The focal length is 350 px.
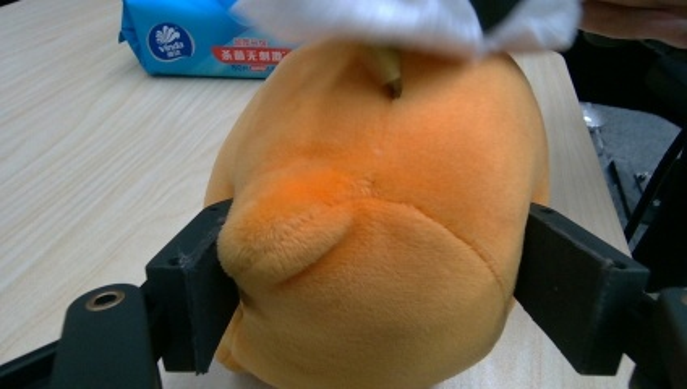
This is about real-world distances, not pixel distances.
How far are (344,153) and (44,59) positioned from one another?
37.2cm

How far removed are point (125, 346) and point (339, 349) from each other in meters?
0.036

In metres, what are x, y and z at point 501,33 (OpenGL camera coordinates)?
(0.034, 0.035, -0.076)

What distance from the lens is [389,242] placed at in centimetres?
6.2

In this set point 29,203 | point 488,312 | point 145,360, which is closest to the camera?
point 145,360

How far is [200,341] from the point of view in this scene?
0.067 metres

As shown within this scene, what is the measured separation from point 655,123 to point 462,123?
187.0 centimetres

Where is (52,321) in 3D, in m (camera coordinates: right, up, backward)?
(-0.125, -0.054, -0.150)

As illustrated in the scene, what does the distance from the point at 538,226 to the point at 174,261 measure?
79 millimetres

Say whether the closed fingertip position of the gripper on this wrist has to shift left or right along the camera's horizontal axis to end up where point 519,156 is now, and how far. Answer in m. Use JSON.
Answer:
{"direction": "right", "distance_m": 0.026}

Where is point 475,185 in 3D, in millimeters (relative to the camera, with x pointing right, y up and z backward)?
(24, 2, -64)

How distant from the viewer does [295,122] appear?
71 mm

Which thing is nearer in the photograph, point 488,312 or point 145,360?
point 145,360

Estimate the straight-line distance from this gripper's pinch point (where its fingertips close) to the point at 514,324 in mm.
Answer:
96

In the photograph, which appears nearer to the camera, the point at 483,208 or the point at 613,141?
the point at 483,208

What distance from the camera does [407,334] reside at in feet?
0.214

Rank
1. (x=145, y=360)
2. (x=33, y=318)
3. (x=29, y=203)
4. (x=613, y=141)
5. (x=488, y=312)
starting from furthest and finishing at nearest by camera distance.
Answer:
(x=613, y=141)
(x=29, y=203)
(x=33, y=318)
(x=488, y=312)
(x=145, y=360)

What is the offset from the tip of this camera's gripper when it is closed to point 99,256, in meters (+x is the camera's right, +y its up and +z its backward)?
(-0.130, -0.023, -0.059)

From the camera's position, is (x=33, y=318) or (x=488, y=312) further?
(x=33, y=318)

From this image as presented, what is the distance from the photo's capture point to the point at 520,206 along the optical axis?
0.236 feet

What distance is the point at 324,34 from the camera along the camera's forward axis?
6.6 centimetres

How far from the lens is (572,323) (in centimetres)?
7.3

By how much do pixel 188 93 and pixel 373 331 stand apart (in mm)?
270

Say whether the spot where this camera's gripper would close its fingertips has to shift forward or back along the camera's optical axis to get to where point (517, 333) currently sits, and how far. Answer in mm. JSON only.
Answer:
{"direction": "forward", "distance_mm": 42}

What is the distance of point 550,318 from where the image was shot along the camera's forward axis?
0.261 feet

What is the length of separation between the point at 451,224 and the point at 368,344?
0.027 meters

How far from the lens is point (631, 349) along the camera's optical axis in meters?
0.066
